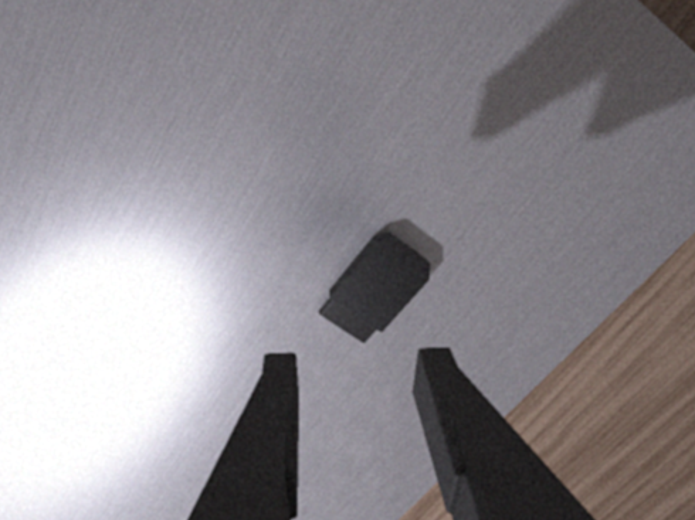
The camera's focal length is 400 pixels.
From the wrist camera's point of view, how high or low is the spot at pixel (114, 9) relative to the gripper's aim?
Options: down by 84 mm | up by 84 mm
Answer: up by 84 mm
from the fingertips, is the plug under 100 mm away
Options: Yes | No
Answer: Yes
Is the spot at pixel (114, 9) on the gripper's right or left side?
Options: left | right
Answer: left
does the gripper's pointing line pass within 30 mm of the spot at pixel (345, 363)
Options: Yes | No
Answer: No
